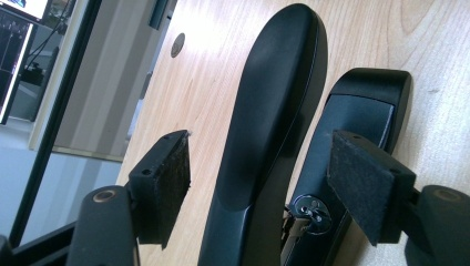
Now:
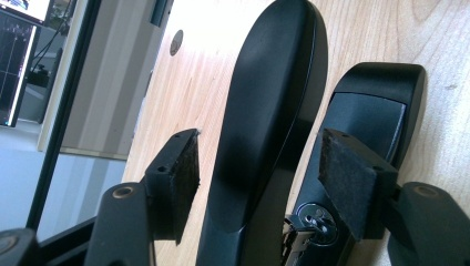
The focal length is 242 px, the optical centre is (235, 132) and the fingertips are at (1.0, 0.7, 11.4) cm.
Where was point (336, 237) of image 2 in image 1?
[329, 227]
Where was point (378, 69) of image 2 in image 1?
[370, 74]
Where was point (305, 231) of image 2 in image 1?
[302, 217]
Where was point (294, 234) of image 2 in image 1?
[292, 220]
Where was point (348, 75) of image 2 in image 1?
[343, 79]
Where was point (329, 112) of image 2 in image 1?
[325, 112]
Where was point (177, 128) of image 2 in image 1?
[177, 127]
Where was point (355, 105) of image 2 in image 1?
[349, 106]
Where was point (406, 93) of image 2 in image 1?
[394, 96]
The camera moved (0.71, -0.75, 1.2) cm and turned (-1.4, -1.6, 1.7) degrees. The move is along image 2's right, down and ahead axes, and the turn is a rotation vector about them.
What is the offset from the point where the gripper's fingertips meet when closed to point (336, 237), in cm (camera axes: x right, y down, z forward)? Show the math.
Same point in image 1: (329, 227)
Lens distortion: small
Without the rotation = (329, 227) rotated by (1.4, 1.6, -1.7) degrees = (339, 218)
Shift in y = 218 − 237 = -19 px
Pixels from centre = 218 − 132 = 86 px
Depth = (focal length × move down − pixels from centre × move ahead) / shift = (242 × (-0.75) − 86 × 1.2) / (-19) = (-181.5 − 103.2) / (-19) = -284.7 / (-19) = 15.0 cm
Right of the camera = (x − centre x) × depth / focal length = (336 − 235) × 15.0 / 242 = 6.3 cm
Down from the camera = (y − centre y) × depth / focal length = (237 − 132) × 15.0 / 242 = 6.5 cm
Offset = (right, down, depth) − fingertips = (6.3, 6.5, 15.0) − (1.0, 0.7, 11.4) = (5.3, 5.8, 3.6) cm
Would closing now pinch that exact spot? no
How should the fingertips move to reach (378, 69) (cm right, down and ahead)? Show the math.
Same point in image 1: (370, 74)
Lens distortion: small
Without the rotation = (370, 74) rotated by (1.4, 1.6, -1.7) degrees = (378, 63)
Shift in y = 63 − 69 = -6 px, too small to triangulate
Depth by eye ≈ 14.8 cm
Right of the camera ≈ 8.9 cm
Down from the camera ≈ -3.9 cm
Offset = (right, down, depth) − fingertips = (8.9, -3.9, 14.8) − (1.0, 0.7, 11.4) = (7.9, -4.6, 3.4) cm
Would closing now pinch that exact spot? no
